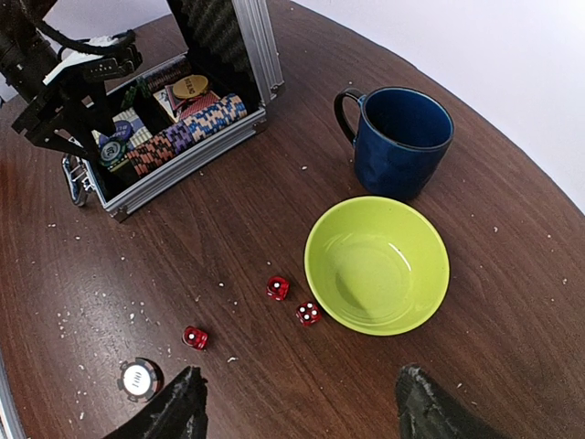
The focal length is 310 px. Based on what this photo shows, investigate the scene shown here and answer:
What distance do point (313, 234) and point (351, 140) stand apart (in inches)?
5.60

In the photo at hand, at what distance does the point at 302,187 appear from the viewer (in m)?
0.32

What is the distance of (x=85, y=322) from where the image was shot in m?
0.24

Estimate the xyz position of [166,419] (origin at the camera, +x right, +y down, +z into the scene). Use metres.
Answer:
(-0.033, 0.051, 0.062)

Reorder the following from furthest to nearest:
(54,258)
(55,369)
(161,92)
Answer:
(161,92) > (54,258) > (55,369)

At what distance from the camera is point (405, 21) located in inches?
16.42

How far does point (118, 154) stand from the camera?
12.14 inches

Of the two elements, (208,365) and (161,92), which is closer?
(208,365)

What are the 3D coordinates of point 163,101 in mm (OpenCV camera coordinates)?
(-174, -150, 359)

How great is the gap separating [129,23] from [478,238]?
823 mm

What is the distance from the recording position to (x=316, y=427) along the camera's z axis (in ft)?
0.67

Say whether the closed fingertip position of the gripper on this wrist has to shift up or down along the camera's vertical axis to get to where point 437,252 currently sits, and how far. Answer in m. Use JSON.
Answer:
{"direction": "up", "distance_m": 0.026}

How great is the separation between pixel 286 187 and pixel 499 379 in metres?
0.28

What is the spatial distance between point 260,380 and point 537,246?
0.33 metres

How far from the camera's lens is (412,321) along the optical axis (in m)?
0.20

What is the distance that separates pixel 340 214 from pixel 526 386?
248mm

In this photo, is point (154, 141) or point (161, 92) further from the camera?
point (161, 92)

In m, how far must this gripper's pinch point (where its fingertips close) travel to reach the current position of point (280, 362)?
0.15

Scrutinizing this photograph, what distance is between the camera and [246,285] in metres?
0.27

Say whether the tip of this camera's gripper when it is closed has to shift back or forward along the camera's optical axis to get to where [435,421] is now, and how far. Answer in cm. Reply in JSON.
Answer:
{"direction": "back", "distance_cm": 3.1}

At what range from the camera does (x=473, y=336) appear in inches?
9.34

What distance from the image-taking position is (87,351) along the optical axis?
0.23m

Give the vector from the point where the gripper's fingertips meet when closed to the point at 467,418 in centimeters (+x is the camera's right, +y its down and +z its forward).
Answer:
(3.9, -0.6, -3.7)

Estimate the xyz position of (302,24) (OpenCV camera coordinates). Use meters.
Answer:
(0.010, -0.378, 0.528)

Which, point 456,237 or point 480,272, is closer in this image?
point 480,272

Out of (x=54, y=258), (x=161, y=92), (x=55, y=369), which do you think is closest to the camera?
(x=55, y=369)

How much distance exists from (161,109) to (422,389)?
40.7cm
